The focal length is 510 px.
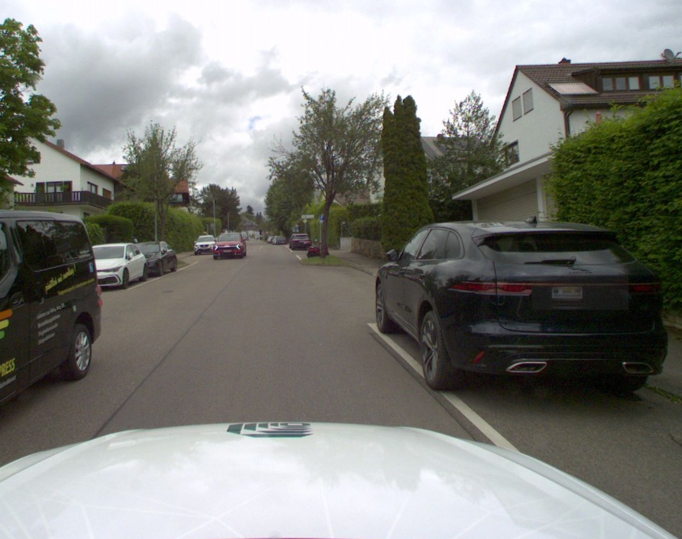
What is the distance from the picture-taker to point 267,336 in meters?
7.64

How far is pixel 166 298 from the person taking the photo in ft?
40.2

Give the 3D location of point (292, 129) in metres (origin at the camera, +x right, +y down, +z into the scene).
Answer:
(-2.93, -8.02, 28.96)

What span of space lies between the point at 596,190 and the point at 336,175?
20.7 m

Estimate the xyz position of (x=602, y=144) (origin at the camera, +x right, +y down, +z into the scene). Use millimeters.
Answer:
(3790, -1858, 8144)

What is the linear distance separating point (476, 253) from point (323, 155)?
23.9 metres

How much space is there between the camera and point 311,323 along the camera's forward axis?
887 centimetres

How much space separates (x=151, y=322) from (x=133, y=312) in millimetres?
1554

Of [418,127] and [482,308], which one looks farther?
[418,127]

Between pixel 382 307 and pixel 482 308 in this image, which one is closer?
pixel 482 308

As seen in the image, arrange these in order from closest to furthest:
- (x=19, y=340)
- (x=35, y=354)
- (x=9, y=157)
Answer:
(x=19, y=340)
(x=35, y=354)
(x=9, y=157)

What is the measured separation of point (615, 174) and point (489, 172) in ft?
53.2

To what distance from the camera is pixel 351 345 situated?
712 cm

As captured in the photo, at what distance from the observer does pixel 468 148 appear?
79.5 ft

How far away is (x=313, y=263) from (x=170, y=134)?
10.3 metres

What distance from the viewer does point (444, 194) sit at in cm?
2413

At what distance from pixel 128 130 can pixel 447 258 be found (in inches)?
917

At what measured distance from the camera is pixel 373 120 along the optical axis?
27.3 meters

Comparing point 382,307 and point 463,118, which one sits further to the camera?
point 463,118

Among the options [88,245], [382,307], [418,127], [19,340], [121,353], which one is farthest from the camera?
[418,127]

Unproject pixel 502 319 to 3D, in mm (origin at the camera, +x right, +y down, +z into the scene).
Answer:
(1283, 396, 4520)

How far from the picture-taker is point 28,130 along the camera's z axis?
15.4 metres

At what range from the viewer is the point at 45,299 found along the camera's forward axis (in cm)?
441
